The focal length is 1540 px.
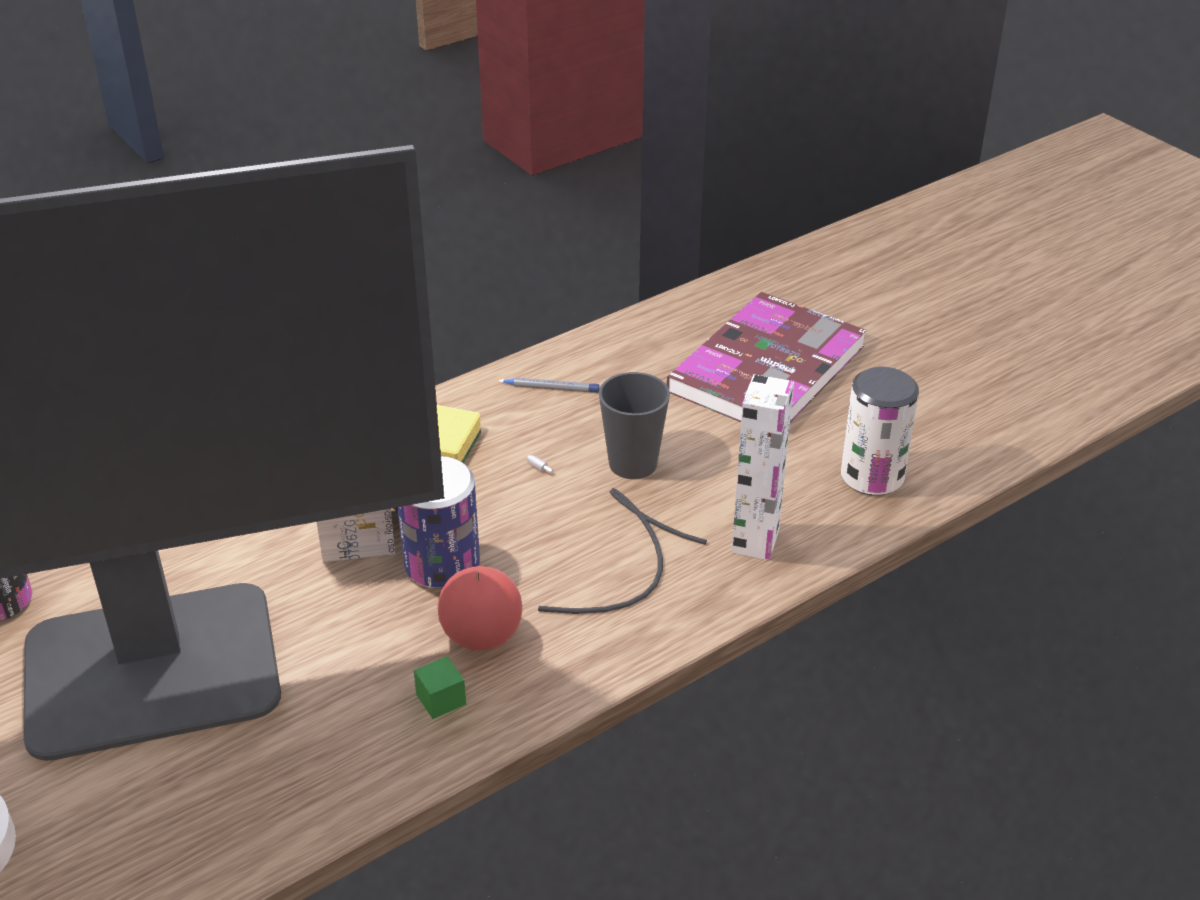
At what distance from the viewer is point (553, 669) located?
1401 mm

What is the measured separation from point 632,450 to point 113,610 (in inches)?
20.89

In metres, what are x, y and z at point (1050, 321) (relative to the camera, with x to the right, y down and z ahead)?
(0.535, -0.153, 1.832)

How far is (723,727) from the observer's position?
7.999 ft

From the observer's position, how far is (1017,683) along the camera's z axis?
2.510 m

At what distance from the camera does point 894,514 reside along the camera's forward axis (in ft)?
5.136

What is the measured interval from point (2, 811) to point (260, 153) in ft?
9.385

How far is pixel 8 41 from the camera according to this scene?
4397mm

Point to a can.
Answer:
(442, 530)

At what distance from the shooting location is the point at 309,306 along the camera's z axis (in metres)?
1.204

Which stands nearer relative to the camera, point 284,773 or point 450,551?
point 284,773

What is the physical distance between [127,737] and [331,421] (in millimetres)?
331

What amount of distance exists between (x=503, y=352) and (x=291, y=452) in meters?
1.949

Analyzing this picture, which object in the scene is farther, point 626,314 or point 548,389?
point 626,314

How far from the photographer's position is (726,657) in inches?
56.70

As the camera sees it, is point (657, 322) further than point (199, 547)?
Yes

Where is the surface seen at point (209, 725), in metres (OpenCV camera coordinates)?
(-0.340, 0.240, 1.343)

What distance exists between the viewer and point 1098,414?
5.555ft
